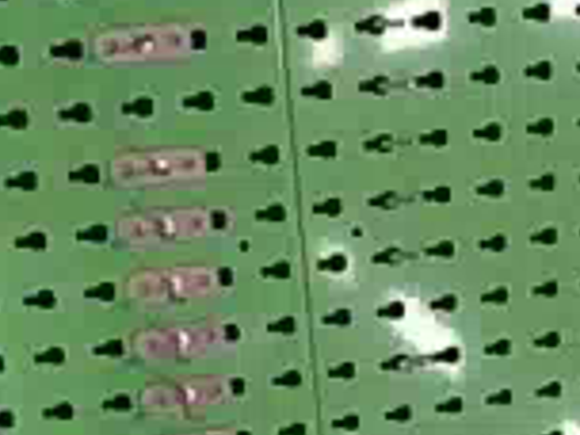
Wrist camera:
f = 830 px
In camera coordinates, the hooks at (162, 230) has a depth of 690 millimeters.
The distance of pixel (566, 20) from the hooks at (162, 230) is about 393 millimeters.
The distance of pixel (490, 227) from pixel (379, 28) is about 199 millimeters.
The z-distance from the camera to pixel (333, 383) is 731 millimeters.
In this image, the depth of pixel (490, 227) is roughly 733 millimeters.
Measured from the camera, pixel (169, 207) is 689 millimeters away.
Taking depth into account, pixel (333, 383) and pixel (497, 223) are 205 millimeters apart.
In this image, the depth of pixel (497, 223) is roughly 734 millimeters.
